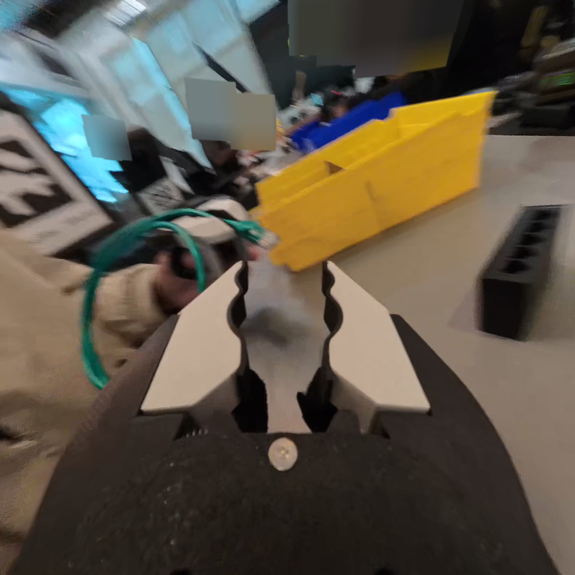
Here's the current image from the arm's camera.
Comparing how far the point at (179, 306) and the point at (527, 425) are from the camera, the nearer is the point at (527, 425).
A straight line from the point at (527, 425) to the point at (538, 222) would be 13 centimeters long.
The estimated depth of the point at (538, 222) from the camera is 16 centimeters.
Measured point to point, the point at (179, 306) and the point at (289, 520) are 29 centimeters apart.
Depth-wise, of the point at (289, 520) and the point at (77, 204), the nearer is the point at (289, 520).
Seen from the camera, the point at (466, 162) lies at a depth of 29 centimeters.
